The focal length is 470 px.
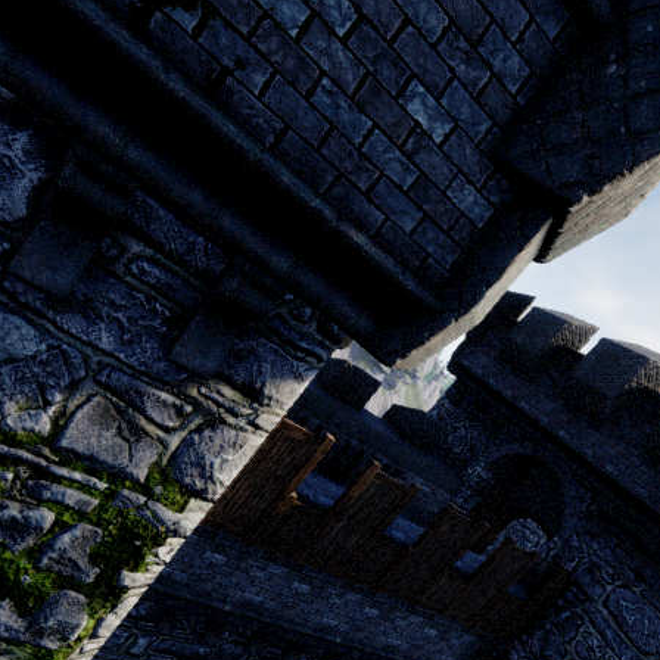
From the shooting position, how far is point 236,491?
269 inches

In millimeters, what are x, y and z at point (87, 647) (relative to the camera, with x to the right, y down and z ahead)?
(-2164, 2836, 3908)

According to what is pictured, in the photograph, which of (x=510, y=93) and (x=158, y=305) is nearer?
(x=510, y=93)

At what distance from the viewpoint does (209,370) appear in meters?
3.08

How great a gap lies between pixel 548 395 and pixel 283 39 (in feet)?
42.4

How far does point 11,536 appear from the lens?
10.7 feet

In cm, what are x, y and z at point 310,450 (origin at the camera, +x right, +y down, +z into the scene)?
(-31, 183, 698)

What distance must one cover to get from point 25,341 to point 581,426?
41.1 ft

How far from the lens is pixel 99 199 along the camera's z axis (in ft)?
7.85

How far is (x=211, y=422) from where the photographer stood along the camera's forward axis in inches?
135

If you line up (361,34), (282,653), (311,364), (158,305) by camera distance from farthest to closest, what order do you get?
(282,653)
(311,364)
(158,305)
(361,34)

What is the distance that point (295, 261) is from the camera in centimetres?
280

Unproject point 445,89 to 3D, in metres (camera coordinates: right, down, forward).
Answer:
(0.60, -1.27, 2.63)

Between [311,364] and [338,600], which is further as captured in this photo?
[338,600]

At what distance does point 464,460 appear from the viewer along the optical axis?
14630mm

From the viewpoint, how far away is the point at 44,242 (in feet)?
8.43

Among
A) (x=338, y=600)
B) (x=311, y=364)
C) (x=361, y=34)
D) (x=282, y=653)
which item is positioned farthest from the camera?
(x=282, y=653)

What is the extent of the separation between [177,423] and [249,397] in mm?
558

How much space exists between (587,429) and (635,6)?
439 inches

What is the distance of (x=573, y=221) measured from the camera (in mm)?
3001

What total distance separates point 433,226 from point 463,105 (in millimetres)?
643

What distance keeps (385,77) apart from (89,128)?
1479 millimetres

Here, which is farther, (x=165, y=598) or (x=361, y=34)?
(x=165, y=598)
